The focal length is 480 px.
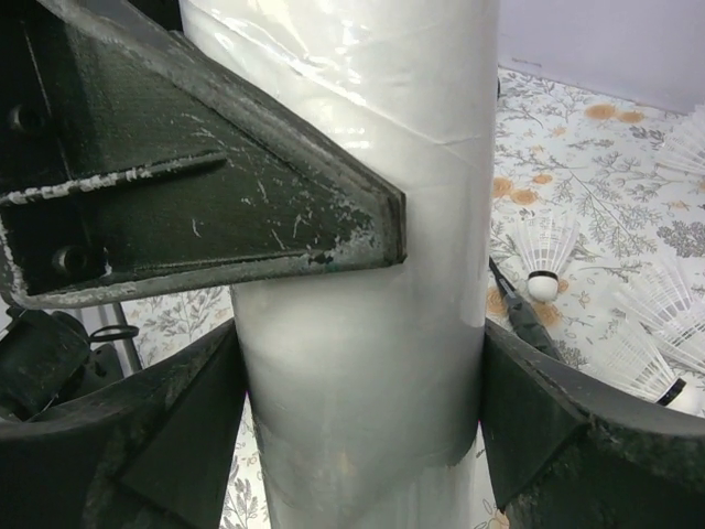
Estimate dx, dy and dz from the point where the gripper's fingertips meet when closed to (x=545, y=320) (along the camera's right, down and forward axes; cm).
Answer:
(17.6, 3.1, 28.4)

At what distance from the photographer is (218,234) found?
89 mm

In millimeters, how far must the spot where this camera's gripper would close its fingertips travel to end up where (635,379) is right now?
290

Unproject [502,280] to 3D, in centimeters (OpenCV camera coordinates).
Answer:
(14.6, 1.6, 46.1)

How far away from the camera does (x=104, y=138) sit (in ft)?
0.305

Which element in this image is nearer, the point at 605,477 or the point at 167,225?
the point at 605,477

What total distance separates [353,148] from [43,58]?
0.064 metres

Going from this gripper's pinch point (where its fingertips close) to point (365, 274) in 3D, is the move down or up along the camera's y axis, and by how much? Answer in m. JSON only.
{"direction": "up", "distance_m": 0.018}

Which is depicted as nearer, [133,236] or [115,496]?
[115,496]

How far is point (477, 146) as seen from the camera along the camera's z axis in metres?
0.096

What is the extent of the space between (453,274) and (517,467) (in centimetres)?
4.5

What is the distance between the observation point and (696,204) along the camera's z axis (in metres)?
0.479

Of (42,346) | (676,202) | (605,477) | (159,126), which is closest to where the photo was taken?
(605,477)

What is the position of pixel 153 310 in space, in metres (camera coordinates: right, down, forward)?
(-0.251, 0.058, 0.603)

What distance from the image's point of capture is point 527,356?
4.16 inches

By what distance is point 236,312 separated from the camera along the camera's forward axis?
0.116m

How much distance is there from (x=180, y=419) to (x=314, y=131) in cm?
6.1

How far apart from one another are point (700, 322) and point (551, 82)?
1.643 ft

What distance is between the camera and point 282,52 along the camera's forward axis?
0.283 feet

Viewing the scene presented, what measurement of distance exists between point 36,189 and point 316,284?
0.059 meters

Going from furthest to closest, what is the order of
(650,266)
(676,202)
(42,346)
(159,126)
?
(676,202)
(650,266)
(42,346)
(159,126)

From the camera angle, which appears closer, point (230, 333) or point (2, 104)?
point (2, 104)

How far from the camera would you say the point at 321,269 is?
3.32 inches

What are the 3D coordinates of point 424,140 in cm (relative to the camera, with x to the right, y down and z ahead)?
(1.3, -2.3, 8.9)

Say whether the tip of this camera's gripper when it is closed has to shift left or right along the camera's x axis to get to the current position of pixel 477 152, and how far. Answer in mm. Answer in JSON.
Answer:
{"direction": "right", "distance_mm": 23}

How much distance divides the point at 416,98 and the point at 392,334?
0.153 ft

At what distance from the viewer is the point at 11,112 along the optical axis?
3.69 inches
